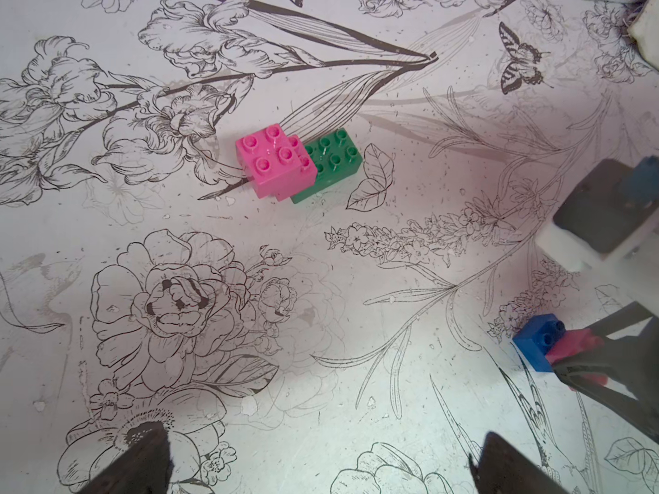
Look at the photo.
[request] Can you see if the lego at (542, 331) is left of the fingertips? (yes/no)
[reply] No.
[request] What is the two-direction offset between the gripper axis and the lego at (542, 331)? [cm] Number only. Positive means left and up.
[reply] (-17.0, -6.1)
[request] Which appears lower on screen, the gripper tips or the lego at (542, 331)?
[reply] The gripper tips.
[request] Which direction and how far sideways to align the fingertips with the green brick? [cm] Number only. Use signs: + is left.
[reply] -0.8
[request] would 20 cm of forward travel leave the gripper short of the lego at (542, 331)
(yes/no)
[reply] No.
